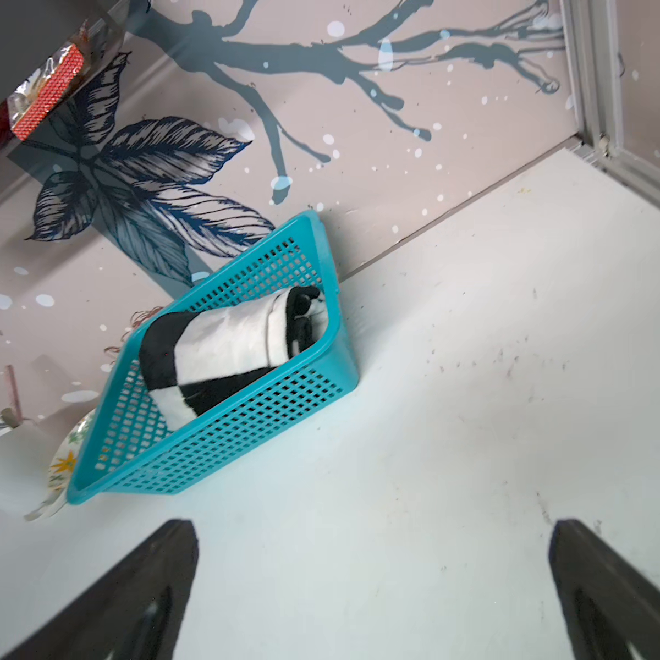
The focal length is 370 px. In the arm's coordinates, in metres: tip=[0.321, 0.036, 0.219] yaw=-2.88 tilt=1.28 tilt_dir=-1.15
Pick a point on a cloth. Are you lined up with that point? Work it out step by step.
Cloth: pixel (208, 351)
Spot straight below the gripper: (526, 645)
Offset right in the picture ≈ -0.265 m
Offset up in the picture ≈ 0.248 m
Picture right, in the arm's axes = (cos(yaw), sin(yaw)) = (cos(-2.88), sin(-2.88)) = (-0.966, -0.259)
Picture up, in the arm's axes = (-sin(yaw), cos(yaw)) = (0.259, -0.966)
Move = offset right * picture right + offset up * picture up = -0.265 * (-0.966, -0.259) + 0.248 * (0.259, -0.966) = (0.320, -0.171) m
Target = tip + move = (0.321, 0.036) + (0.320, -0.171) = (0.641, -0.135) m
Length of the move = sqrt(0.320^2 + (-0.171)^2) = 0.363 m
Lined up (within 0.02 m)? 0.363 >= 0.02, so no
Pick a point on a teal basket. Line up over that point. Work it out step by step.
Teal basket: pixel (160, 457)
Spot straight below the gripper: (526, 645)
Offset right in the picture ≈ -0.327 m
Offset up in the picture ≈ 0.156 m
Picture right, in the arm's axes = (cos(yaw), sin(yaw)) = (cos(-2.88), sin(-2.88)) = (-0.966, -0.259)
Picture up, in the arm's axes = (-sin(yaw), cos(yaw)) = (0.259, -0.966)
Move = offset right * picture right + offset up * picture up = -0.327 * (-0.966, -0.259) + 0.156 * (0.259, -0.966) = (0.356, -0.066) m
Target = tip + move = (0.321, 0.036) + (0.356, -0.066) = (0.677, -0.030) m
Length of the move = sqrt(0.356^2 + (-0.066)^2) = 0.362 m
Lined up already (within 0.02 m)? 0.362 >= 0.02, so no
